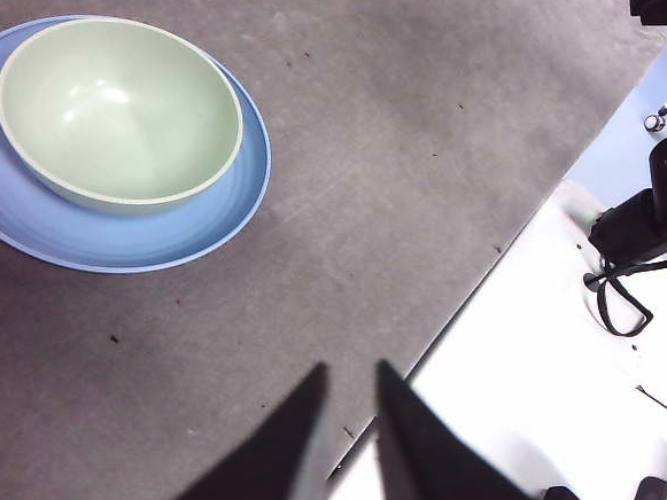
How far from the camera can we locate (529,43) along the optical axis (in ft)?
2.06

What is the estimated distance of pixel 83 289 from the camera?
325 millimetres

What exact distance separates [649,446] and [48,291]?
473mm

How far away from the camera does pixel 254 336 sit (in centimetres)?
35.1

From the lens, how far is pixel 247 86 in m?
0.44

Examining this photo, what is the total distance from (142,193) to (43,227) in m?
0.07

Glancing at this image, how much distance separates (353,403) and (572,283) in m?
0.26

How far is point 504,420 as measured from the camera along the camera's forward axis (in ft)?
1.29

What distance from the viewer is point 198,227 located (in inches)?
13.96

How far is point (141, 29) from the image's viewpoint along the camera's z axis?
0.35 meters

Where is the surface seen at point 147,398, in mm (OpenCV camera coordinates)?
(-109, 87, 311)

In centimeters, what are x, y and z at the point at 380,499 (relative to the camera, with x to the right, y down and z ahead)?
(3.0, 16.1, 33.7)

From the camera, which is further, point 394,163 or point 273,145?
point 394,163

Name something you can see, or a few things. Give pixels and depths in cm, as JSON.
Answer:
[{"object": "bowl", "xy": [119, 110], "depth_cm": 37.5}, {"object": "plate", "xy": [150, 240], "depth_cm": 34.1}]

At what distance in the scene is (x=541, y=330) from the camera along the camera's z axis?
1.458 ft

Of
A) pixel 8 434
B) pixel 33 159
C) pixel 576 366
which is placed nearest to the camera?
pixel 8 434

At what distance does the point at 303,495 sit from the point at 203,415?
249 millimetres

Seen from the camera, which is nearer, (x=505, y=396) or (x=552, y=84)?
(x=505, y=396)
